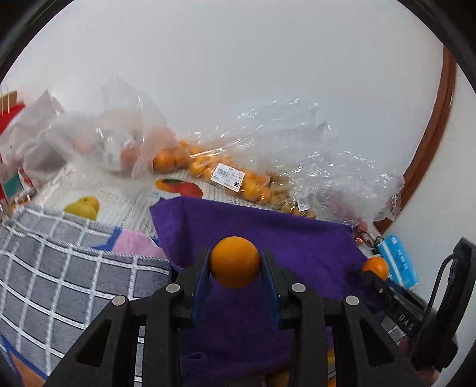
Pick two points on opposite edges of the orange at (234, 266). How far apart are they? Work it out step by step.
True size ~ 3.3 cm
Edge pixels: (232, 288), (237, 236)
Size in the image = sqrt((237 - 232)**2 + (288 - 236)**2) = 52 px
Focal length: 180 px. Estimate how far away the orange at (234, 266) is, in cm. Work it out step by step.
Depth = focal length * true size / size in the image = 180 * 3.3 / 52 = 11.4 cm
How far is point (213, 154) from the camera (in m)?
0.337
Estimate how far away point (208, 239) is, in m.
0.231
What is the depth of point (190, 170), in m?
0.337
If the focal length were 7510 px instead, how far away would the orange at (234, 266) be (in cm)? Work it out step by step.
Depth = focal length * true size / size in the image = 7510 * 3.3 / 52 = 476.6 cm
